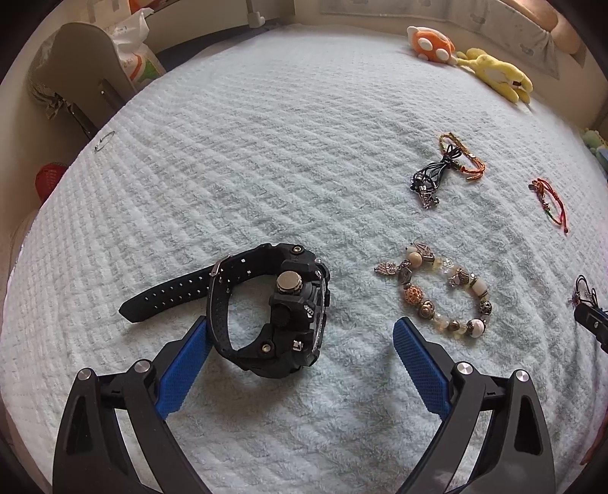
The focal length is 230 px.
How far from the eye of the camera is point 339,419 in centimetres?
9.9

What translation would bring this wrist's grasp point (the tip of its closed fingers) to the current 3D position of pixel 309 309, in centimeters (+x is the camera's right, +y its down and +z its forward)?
(0.2, -1.4, -4.2)

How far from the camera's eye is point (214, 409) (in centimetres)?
10.3

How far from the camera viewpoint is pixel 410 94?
0.25 m

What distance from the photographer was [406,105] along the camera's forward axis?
228 millimetres

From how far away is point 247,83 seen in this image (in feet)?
0.92

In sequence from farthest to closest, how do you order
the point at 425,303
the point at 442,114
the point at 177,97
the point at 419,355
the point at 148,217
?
the point at 177,97 > the point at 442,114 > the point at 148,217 > the point at 425,303 > the point at 419,355

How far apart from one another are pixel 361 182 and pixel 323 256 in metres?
0.07

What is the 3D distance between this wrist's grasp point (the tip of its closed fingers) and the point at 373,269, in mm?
50

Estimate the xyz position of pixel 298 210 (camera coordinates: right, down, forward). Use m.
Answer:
(-0.004, -0.030, 0.161)

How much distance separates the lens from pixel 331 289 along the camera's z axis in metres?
0.13

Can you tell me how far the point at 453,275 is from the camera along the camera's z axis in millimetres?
132

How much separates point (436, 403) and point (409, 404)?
48 mm

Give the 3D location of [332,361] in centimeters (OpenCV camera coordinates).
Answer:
(1.5, 5.7, 11.5)

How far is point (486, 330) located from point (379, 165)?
0.15 meters

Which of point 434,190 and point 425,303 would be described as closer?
point 425,303

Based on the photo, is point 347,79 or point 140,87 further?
point 140,87

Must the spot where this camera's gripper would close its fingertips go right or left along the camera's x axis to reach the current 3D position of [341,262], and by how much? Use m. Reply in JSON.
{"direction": "right", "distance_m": 0.023}

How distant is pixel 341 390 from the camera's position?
107 millimetres

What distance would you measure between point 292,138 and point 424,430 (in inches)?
9.70

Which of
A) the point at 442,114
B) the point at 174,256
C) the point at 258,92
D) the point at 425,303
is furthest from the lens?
the point at 258,92

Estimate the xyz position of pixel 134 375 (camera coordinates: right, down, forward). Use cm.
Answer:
(-6.0, 4.3, 5.7)

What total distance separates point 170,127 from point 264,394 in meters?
0.31

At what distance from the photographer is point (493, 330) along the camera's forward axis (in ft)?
0.36

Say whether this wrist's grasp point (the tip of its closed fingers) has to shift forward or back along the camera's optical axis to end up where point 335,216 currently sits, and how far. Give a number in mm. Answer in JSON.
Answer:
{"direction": "forward", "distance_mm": 27}

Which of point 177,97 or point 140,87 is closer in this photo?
point 177,97

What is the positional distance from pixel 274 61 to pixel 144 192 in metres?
0.35
